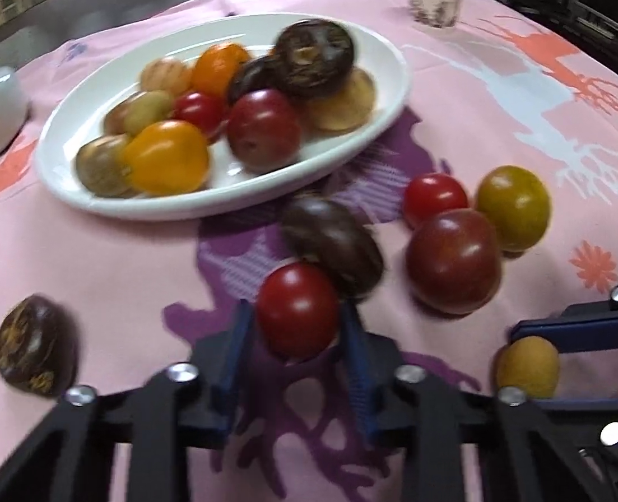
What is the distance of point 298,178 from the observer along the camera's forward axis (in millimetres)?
134

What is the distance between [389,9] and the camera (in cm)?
33.6

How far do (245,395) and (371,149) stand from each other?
0.476ft

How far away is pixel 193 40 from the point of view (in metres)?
0.262

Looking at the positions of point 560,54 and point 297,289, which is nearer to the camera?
point 297,289

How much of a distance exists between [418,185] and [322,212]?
0.053 metres

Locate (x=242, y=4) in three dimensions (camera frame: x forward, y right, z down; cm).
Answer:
(35.5, -8.4, -31.6)

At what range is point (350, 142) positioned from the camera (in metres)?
0.138

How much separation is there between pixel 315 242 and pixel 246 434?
7.1 cm

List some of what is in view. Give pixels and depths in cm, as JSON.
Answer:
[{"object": "white oval plate", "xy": [383, 50], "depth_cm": 21.0}, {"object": "dark purple fruit", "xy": [331, 245], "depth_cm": 11.1}, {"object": "small red tomato", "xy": [298, 310], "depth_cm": 11.0}]

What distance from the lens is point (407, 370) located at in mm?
83

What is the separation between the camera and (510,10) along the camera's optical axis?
1.157 feet

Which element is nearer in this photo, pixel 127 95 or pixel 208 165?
pixel 208 165

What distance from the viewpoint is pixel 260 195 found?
0.134 m

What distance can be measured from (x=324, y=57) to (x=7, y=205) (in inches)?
9.13

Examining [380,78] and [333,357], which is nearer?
[333,357]

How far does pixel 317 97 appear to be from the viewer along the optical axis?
0.496 ft

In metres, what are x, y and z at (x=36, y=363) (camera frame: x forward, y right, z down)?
(0.099, -0.106, 0.048)
